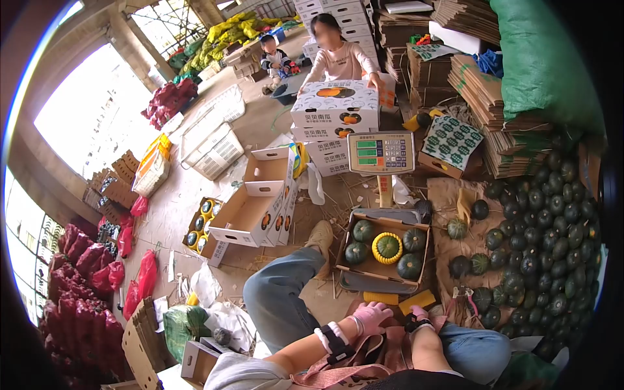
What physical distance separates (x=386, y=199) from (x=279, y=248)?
0.57 metres

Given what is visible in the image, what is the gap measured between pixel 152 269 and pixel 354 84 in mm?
1848

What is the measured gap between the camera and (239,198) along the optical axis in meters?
1.05

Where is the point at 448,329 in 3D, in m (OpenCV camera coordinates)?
(0.421, 0.393, 0.380)

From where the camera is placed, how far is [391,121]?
3.493 ft

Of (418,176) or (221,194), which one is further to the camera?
(221,194)

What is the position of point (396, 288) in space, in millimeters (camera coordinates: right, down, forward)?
(310, 318, 593)

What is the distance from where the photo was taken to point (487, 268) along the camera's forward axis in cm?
51.7

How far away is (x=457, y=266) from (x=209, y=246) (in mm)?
1174

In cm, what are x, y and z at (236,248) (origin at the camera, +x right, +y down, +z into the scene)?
(-40.0, 28.5, 103.9)

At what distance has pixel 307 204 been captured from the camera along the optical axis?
1041mm

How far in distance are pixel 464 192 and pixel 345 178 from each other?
0.62 meters

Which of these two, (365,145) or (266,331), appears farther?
(365,145)

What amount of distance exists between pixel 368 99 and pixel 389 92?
531 millimetres

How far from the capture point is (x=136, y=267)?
1.30m

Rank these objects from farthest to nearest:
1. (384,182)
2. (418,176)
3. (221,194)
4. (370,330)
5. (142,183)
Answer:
(142,183), (221,194), (418,176), (384,182), (370,330)

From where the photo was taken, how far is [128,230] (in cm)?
165.4

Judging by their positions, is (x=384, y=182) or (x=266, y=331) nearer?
(x=266, y=331)

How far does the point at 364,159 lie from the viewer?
0.65m

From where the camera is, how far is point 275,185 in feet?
3.34

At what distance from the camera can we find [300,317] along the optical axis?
0.46 metres

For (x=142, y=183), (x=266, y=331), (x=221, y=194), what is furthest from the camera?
(x=142, y=183)

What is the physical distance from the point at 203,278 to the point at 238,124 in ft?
5.17
